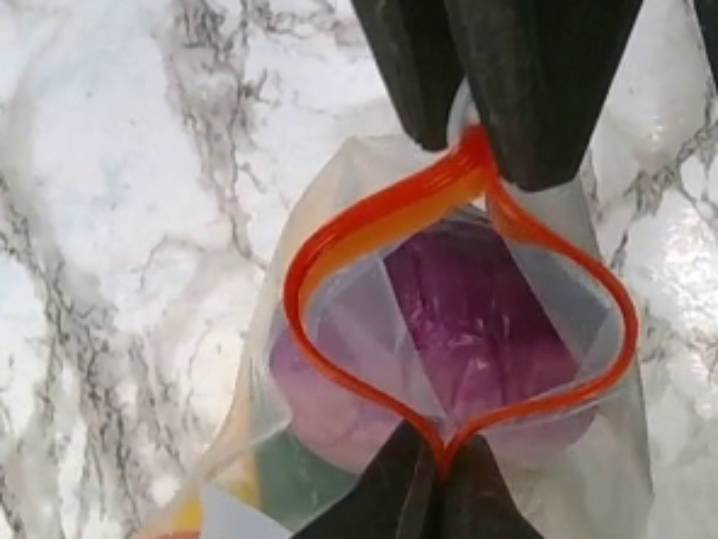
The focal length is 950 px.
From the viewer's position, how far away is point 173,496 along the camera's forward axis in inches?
14.03

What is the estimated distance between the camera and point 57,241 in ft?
1.311

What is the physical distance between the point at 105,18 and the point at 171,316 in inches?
5.47

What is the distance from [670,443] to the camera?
33.1cm

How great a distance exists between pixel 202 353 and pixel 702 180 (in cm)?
20.4

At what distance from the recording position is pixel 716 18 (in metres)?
0.385

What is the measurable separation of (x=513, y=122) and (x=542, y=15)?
14mm

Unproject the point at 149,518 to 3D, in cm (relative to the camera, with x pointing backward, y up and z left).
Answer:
(-35.7, -9.2, 7.7)

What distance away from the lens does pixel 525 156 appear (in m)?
0.110

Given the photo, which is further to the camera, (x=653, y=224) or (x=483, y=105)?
(x=653, y=224)

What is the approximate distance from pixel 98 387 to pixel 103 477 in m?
0.035

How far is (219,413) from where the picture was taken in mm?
365

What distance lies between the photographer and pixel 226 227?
1.274 feet

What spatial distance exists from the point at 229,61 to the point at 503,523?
0.339 m

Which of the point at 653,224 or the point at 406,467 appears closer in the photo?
the point at 406,467

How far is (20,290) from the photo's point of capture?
39.6 centimetres

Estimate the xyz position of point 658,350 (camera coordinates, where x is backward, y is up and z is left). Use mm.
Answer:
(-342, -30, -111)

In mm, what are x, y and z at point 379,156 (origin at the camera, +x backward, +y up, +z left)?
(-376, 43, -9)

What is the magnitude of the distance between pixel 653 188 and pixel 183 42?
205 millimetres

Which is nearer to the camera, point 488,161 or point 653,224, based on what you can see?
point 488,161

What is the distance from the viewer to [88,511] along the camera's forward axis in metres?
0.362
